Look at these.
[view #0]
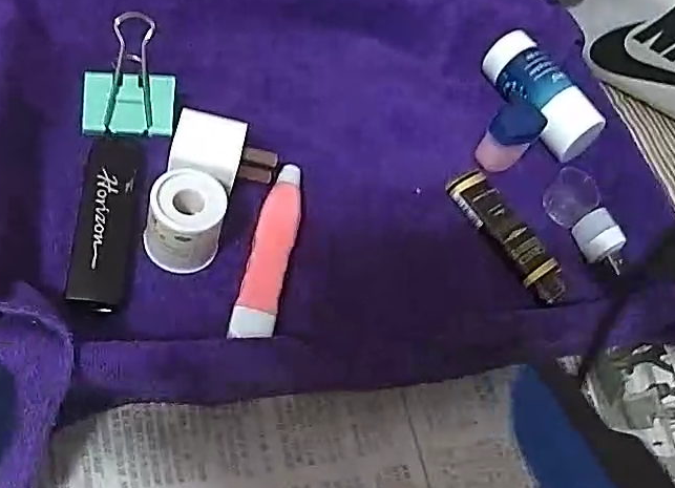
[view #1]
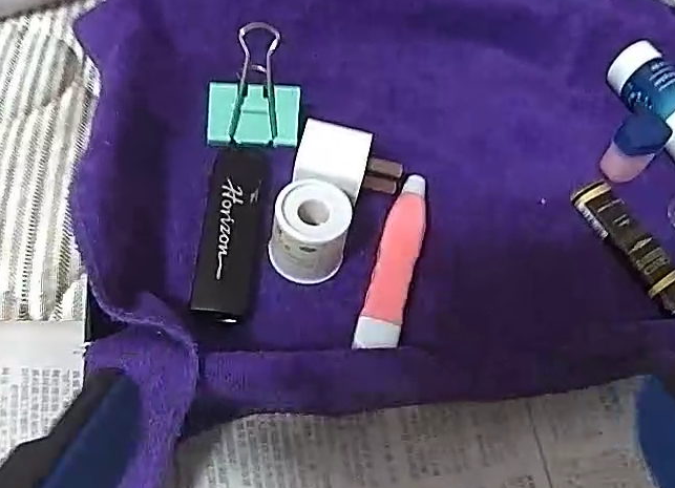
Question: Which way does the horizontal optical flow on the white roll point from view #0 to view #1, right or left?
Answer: Right

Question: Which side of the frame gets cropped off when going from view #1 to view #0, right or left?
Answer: Left

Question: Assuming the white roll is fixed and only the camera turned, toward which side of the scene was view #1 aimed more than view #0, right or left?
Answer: Left

